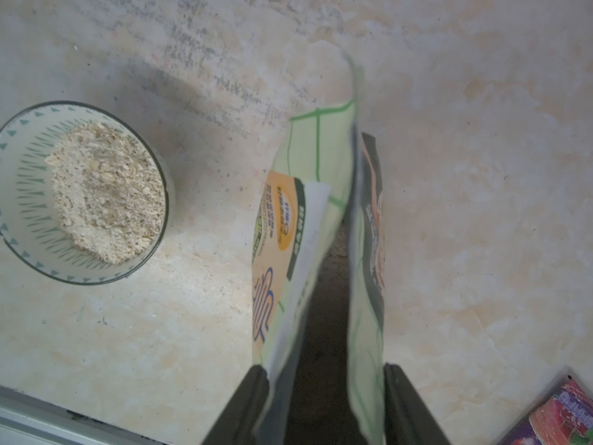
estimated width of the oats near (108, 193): 8 centimetres
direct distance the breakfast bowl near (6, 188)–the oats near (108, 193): 6 centimetres
